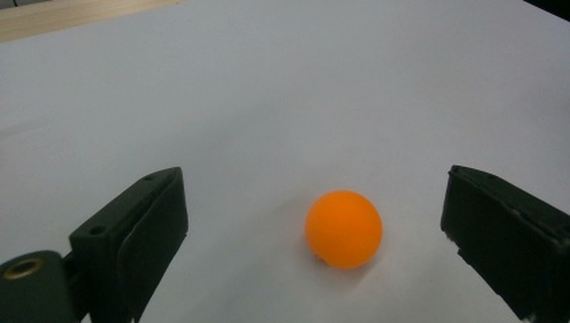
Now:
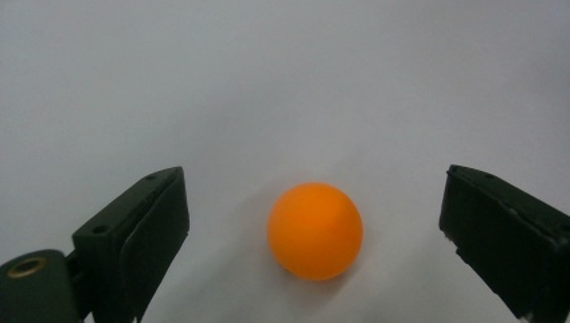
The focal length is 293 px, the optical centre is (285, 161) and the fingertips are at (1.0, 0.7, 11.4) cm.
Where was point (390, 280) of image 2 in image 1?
[404, 273]
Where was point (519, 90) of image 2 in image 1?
[520, 115]
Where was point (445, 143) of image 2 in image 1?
[452, 159]
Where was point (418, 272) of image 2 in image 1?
[428, 268]
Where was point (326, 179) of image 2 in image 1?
[349, 187]
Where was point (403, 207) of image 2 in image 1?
[416, 213]
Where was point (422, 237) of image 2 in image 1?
[432, 238]
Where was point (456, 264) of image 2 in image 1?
[461, 264]
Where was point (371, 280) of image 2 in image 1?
[389, 272]
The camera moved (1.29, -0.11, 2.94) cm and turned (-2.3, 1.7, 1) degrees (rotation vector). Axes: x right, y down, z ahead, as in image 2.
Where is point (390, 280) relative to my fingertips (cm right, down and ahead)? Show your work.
Match in image 1: (404, 273)
Lens distortion: small
Without the rotation = (404, 273) rotated by (2.3, -1.7, -1) degrees = (394, 257)
Shift in y = 257 - 280 = -23 px
Pixels from centre = 257 - 161 = 96 px
Depth = (focal length × move down - pixels from centre × move ahead) / shift = (293 × (-0.11) - 96 × 2.94) / (-23) = (-32.23 - 282.24) / (-23) = -314.47 / (-23) = 13.7 cm
Right of the camera = (x - centre x) × depth / focal length = (390 - 285) × 13.7 / 293 = 4.9 cm
Down from the camera = (y - centre y) × depth / focal length = (280 - 161) × 13.7 / 293 = 5.6 cm
Offset = (right, down, depth) - fingertips = (4.9, 5.6, 13.7) - (1.0, 0.7, 11.4) = (3.9, 4.9, 2.3) cm
If I closed now, would that point be between the fingertips? no
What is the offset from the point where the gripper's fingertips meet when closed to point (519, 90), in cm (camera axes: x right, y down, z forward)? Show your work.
Match in image 1: (520, 115)
Lens distortion: small
Without the rotation = (520, 115) rotated by (2.3, -1.7, -1) degrees = (507, 100)
Shift in x = 507 - 519 = -12 px
Pixels from centre = 507 - 285 = 222 px
Depth = (focal length × move right - pixels from centre × move ahead) / shift = (293 × 1.29 - 222 × 2.94) / (-12) = (377.97 - 652.68) / (-12) = -274.71 / (-12) = 22.9 cm
Right of the camera ≈ 18.6 cm
Down from the camera ≈ -5.6 cm
Offset = (right, down, depth) - fingertips = (18.6, -5.6, 22.9) - (1.0, 0.7, 11.4) = (17.6, -6.3, 11.5) cm
If I closed now, would that point be between the fingertips? no
